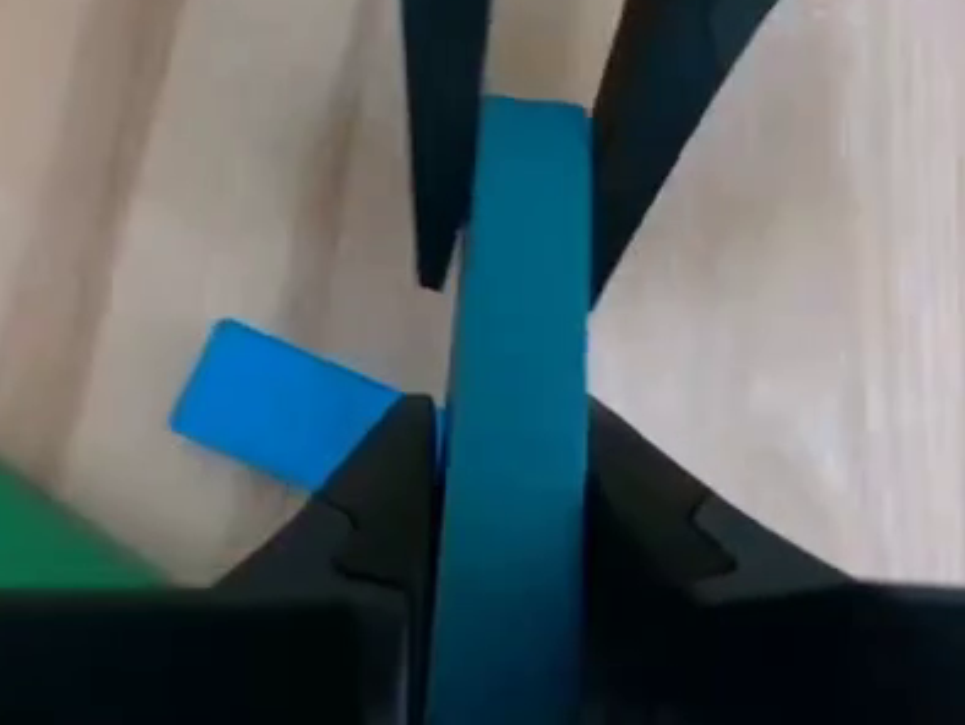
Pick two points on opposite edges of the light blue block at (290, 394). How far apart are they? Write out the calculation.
Real size ≈ 2.4 cm
Edge pixels: (257, 468), (310, 353)
Size in pixels = √((310 - 257)² + (468 - 353)²) = 127 px
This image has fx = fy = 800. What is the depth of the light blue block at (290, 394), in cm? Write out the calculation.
Depth = focal length · real size / size in pixels = 800 · 2.4 / 127 = 15.1 cm
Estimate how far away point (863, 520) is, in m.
0.162
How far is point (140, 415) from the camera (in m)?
0.166
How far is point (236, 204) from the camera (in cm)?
17.8
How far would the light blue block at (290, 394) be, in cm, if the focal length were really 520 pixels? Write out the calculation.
Depth = focal length · real size / size in pixels = 520 · 2.4 / 127 = 9.8 cm
